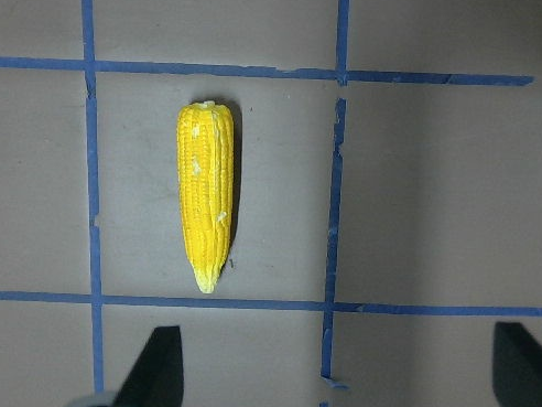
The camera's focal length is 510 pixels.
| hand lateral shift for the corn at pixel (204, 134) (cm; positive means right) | -9 |
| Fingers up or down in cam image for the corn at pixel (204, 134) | up |
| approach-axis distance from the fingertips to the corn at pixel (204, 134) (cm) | 29 |
